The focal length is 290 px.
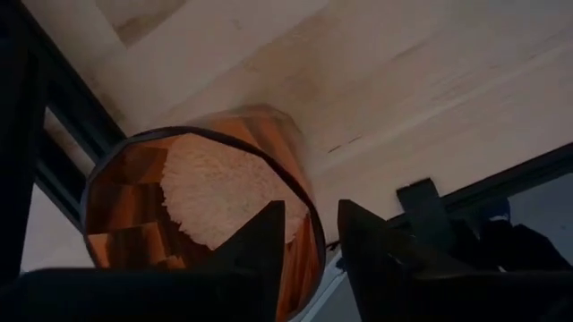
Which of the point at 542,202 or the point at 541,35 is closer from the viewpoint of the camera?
the point at 541,35

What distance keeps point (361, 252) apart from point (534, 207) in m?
0.20

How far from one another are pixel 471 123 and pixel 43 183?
29.9 centimetres

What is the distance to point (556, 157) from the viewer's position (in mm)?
191

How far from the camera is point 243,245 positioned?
0.07 metres

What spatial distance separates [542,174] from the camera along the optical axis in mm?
195

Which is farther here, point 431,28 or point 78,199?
point 78,199

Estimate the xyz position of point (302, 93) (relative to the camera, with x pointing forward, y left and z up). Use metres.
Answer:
(0.190, -0.009, 0.046)

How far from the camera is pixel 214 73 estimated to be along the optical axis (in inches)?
7.45

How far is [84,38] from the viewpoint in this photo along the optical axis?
0.613ft

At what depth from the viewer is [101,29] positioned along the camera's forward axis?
18.4cm

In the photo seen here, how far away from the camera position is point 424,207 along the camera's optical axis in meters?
0.20

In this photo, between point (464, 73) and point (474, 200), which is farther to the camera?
point (474, 200)

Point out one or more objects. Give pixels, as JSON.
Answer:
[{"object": "copper cup", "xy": [180, 206]}]

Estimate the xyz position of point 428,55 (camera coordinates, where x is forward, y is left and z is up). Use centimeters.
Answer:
(17.5, -8.5, 6.6)

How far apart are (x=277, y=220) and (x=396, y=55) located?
0.14 meters

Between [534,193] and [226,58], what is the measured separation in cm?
22.9

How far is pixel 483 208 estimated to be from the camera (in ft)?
0.68
